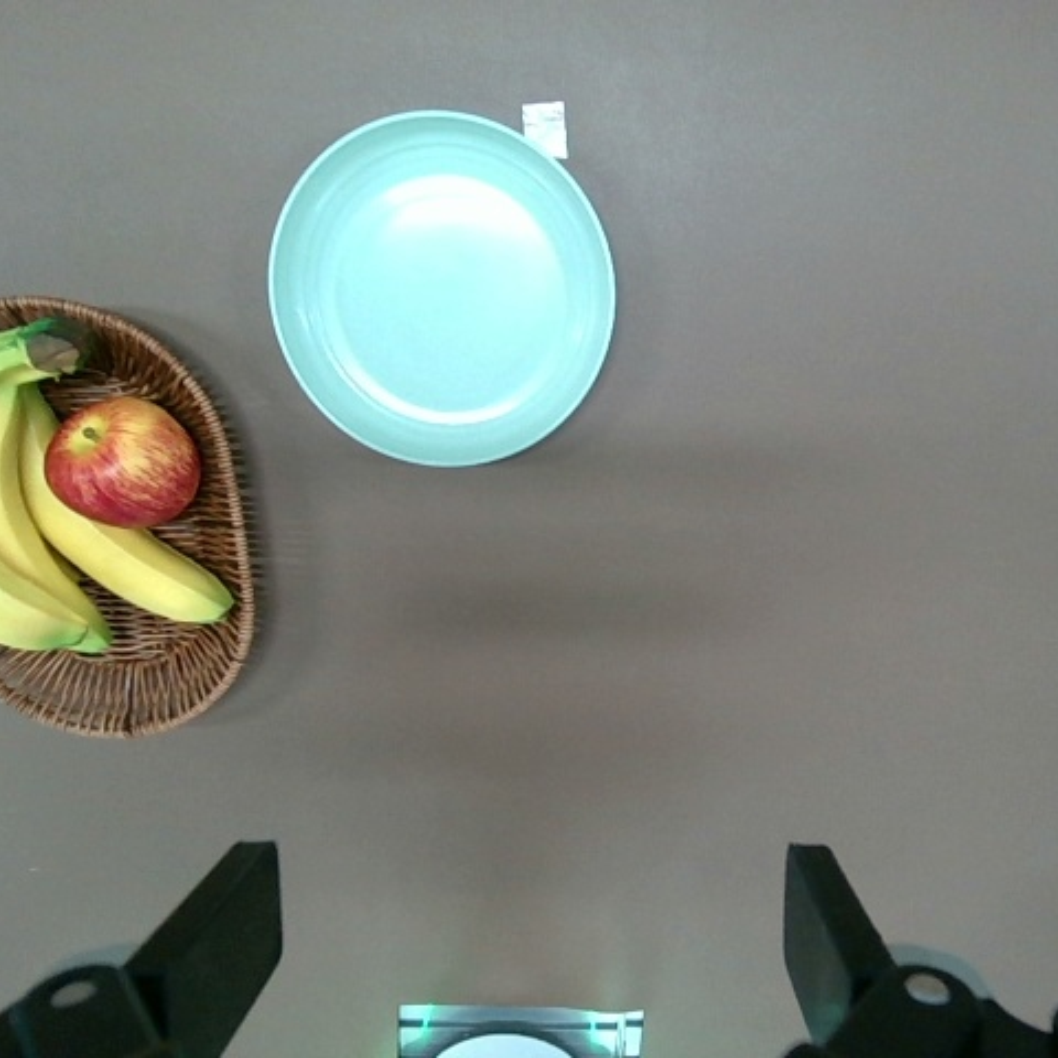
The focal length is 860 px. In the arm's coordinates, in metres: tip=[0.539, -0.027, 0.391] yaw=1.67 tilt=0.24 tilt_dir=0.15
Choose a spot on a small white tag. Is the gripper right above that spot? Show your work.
Small white tag: at (543, 128)
Going straight down, the gripper lands at: (562, 433)
Error right in the picture ~ -0.007 m
Error up in the picture ~ 0.177 m
Picture right, in the arm's axes = (cos(yaw), sin(yaw)) = (cos(1.67), sin(1.67)) = (-0.099, 0.995)
Picture up, in the arm's axes = (-sin(yaw), cos(yaw)) = (-0.995, -0.099)
Move = error right * picture right + error up * picture up = -0.007 * (-0.099, 0.995) + 0.177 * (-0.995, -0.099) = (-0.175, -0.024) m
Target = tip + move = (0.539, -0.027) + (-0.175, -0.024) = (0.364, -0.051) m
Length of the move = sqrt((-0.175)**2 + (-0.024)**2) = 0.177 m
Lined up (within 0.02 m)? 0.177 >= 0.02, so no
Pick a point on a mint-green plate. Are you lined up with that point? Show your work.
Mint-green plate: at (444, 287)
Going straight down, the gripper lands at: (562, 433)
Error right in the picture ~ -0.067 m
Error up in the picture ~ 0.090 m
Picture right, in the arm's axes = (cos(yaw), sin(yaw)) = (cos(1.67), sin(1.67)) = (-0.099, 0.995)
Picture up, in the arm's axes = (-sin(yaw), cos(yaw)) = (-0.995, -0.099)
Move = error right * picture right + error up * picture up = -0.067 * (-0.099, 0.995) + 0.090 * (-0.995, -0.099) = (-0.083, -0.076) m
Target = tip + move = (0.539, -0.027) + (-0.083, -0.076) = (0.456, -0.103) m
Length of the move = sqrt((-0.083)**2 + (-0.076)**2) = 0.113 m
Lined up (within 0.02 m)? 0.113 >= 0.02, so no
